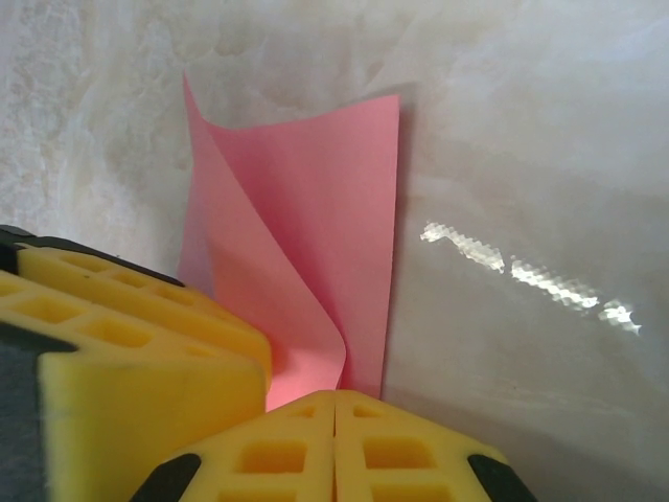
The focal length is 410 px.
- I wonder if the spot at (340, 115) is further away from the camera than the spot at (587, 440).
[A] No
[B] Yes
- B
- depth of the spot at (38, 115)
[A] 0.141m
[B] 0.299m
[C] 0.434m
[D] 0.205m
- B
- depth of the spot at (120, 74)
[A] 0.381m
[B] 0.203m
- B
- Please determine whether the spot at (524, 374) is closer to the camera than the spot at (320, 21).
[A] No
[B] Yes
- B
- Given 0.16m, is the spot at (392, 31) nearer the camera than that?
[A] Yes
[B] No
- A
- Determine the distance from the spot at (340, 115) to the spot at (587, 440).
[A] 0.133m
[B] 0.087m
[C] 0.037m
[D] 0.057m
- B
